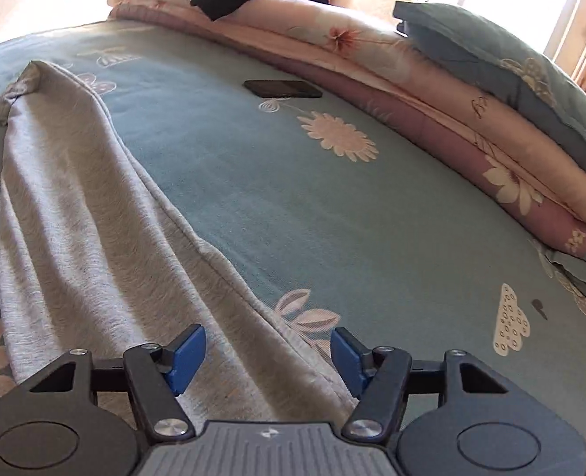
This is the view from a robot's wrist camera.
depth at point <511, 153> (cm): 55
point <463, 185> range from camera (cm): 59
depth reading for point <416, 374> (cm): 9
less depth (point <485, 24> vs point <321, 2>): point <485, 24>
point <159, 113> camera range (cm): 44
